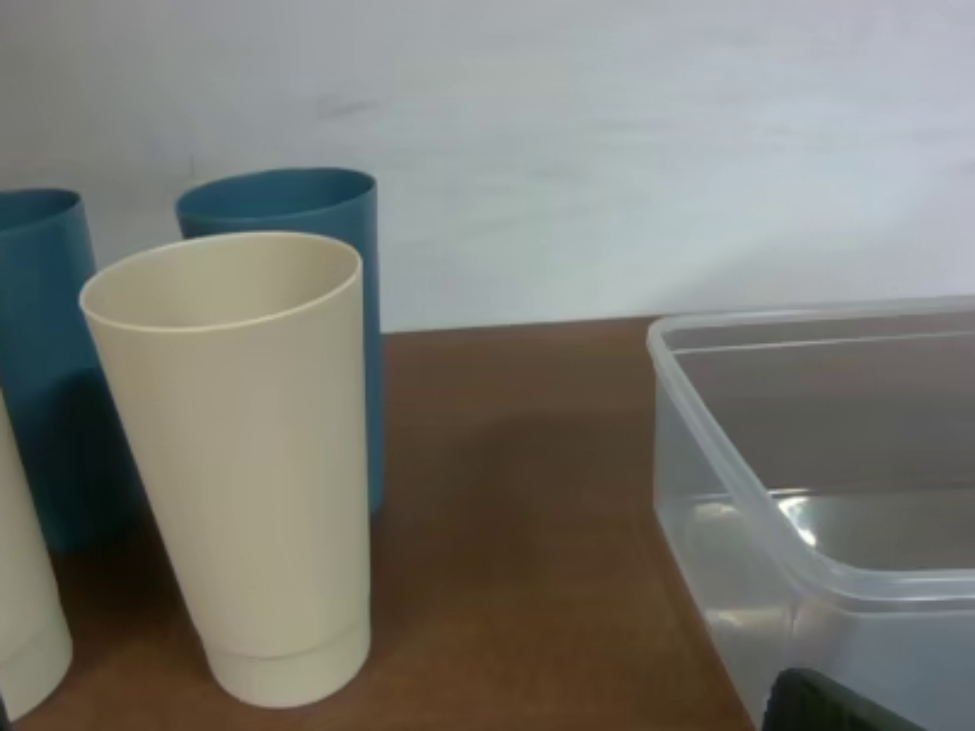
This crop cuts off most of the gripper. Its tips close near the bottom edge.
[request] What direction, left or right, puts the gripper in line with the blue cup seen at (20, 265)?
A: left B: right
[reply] A
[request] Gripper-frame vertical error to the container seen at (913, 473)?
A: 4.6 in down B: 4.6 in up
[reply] A
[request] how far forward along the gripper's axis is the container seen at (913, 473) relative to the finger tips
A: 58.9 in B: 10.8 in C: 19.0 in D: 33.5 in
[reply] B
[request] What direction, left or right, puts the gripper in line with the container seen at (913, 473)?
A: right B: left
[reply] A
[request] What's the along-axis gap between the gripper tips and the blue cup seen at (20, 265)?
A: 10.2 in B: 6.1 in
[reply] A
